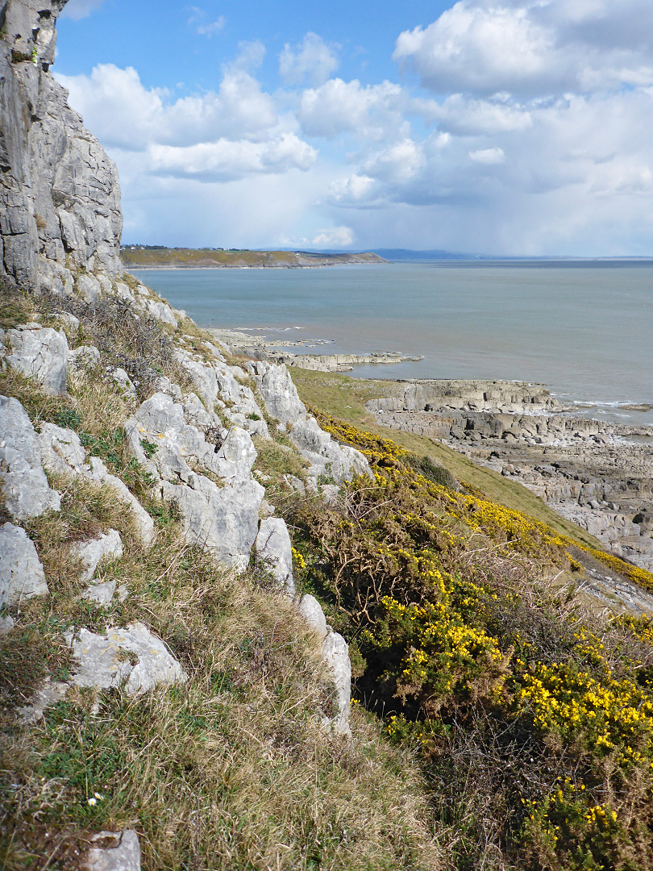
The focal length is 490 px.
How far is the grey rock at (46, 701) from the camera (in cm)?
329.1
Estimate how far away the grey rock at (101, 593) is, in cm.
416.0
